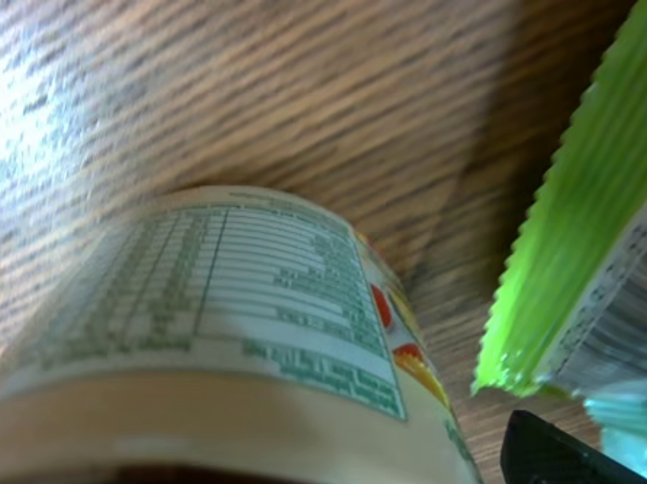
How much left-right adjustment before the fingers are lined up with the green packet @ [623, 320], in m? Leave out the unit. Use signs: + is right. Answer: 0.052
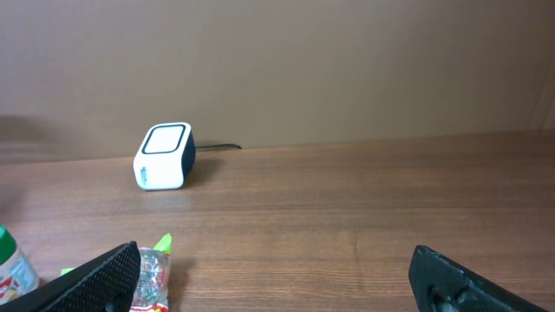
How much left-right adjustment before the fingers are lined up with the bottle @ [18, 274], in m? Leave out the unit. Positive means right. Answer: -0.280
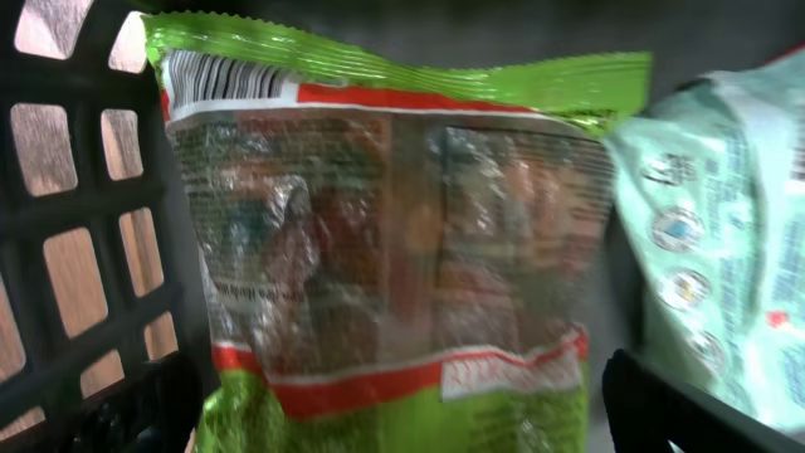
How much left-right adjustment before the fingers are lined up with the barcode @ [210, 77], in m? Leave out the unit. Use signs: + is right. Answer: -0.048
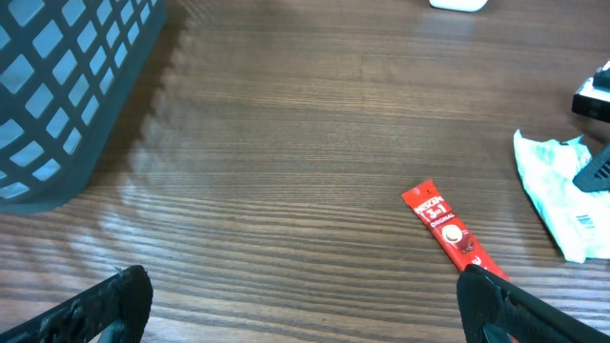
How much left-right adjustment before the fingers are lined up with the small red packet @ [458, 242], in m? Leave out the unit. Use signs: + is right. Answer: 0.132
